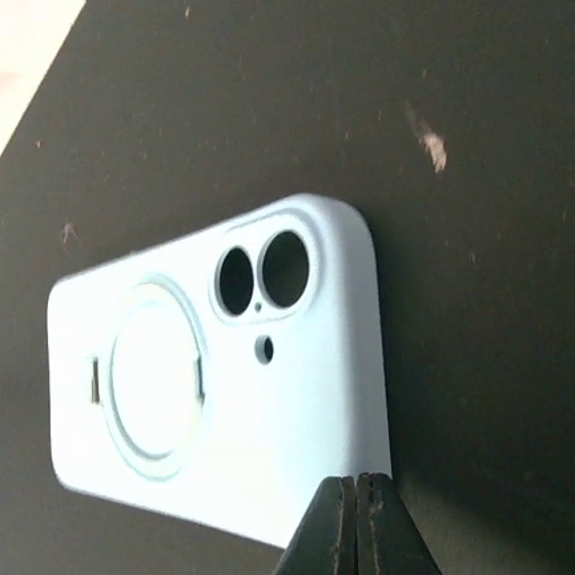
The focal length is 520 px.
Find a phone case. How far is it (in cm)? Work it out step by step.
Location: (210, 393)
Endpoints: (204, 230), (226, 530)
Apparent size = sqrt((226 - 204)^2 + (530 - 230)^2) = 301 px
Actual size: about 7.0 cm
Depth = focal length * actual size / apparent size = 520 * 7.0 / 301 = 12.1 cm
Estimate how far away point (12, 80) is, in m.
0.248
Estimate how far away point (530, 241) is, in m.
0.087
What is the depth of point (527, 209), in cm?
8.8
